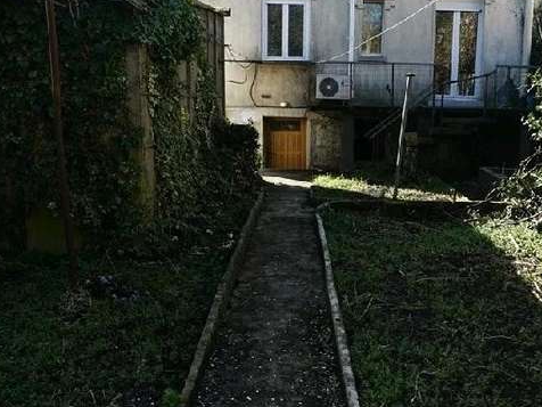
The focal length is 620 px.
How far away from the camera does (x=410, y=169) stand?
13.8 metres

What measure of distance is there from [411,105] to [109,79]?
8.72 metres

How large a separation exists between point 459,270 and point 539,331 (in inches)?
72.5

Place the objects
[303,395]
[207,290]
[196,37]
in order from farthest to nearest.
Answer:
[196,37] > [207,290] > [303,395]

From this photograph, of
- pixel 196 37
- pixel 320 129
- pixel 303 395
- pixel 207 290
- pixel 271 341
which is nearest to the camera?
pixel 303 395

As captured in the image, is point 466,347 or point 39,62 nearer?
point 466,347

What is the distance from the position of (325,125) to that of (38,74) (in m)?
8.78

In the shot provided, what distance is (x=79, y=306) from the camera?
243 inches

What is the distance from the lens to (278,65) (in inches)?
576

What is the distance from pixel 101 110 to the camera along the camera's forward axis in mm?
7295

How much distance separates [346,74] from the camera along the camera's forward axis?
14.3 m

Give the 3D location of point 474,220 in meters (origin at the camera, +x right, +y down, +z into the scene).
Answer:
(3.33, 0.27, 9.78)

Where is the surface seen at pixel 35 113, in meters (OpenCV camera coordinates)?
(-2.66, -1.04, 7.29)

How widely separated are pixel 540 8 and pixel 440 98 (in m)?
3.39

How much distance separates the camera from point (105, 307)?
20.2 feet

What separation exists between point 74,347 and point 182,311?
1075 millimetres

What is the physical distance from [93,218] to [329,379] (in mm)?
3882

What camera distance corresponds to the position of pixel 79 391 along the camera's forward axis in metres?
4.67

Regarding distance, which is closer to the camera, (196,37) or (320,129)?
(196,37)

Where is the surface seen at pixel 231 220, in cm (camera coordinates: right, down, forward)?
(-57, 25, 961)

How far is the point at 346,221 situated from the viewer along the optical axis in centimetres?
970

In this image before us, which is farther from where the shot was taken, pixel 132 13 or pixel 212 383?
pixel 132 13

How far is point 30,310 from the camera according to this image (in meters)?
6.13
